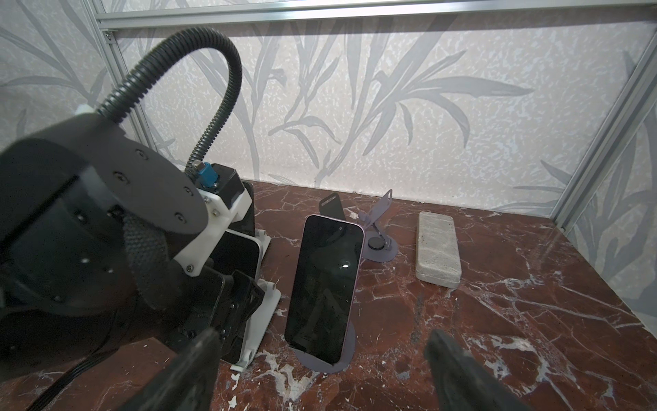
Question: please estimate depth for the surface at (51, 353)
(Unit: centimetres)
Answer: That's 11 centimetres.

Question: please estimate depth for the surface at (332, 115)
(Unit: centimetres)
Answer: That's 60 centimetres.

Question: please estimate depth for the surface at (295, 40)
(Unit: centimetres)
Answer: That's 54 centimetres.

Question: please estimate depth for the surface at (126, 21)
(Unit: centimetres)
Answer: That's 59 centimetres.

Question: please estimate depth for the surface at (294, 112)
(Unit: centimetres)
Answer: That's 62 centimetres.

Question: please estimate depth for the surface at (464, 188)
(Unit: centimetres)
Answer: That's 60 centimetres.

